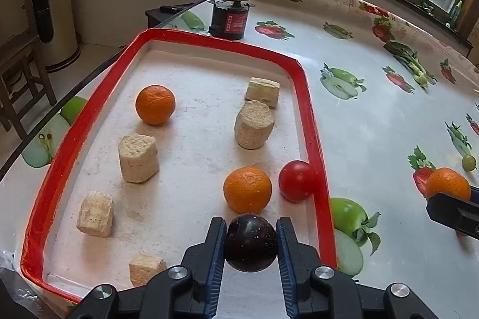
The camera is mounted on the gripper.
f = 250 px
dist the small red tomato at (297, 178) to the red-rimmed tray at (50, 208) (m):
0.188
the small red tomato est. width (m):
0.032
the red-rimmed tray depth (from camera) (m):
0.135
